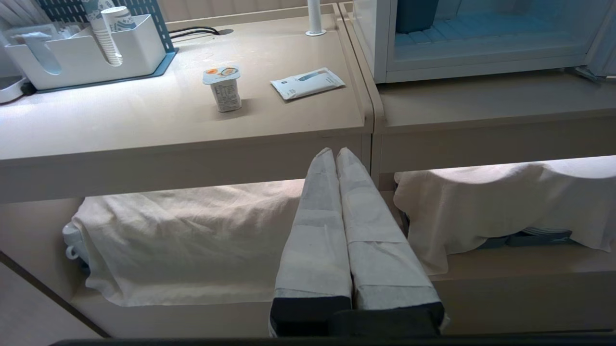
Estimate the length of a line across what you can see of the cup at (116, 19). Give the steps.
Physical size ≈ 5.5 cm
Opposite edges: (105, 22), (131, 16)
Size in the image = √((131 − 105)² + (22 − 16)²) = 27 px
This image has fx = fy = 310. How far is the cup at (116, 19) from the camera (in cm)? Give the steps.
Depth = focal length × physical size / size in the image = 310 × 5.5 / 27 = 63.1 cm
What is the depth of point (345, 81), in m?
0.609
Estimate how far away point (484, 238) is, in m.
0.825
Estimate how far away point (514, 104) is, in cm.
49.9
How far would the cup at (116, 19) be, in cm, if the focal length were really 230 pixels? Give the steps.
Depth = focal length × physical size / size in the image = 230 × 5.5 / 27 = 46.9 cm
